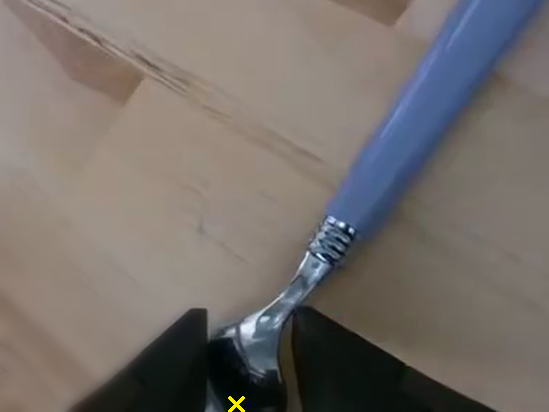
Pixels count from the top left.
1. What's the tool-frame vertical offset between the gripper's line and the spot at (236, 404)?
Down by 0.4in.
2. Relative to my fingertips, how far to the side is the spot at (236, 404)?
Left by 0.2in.
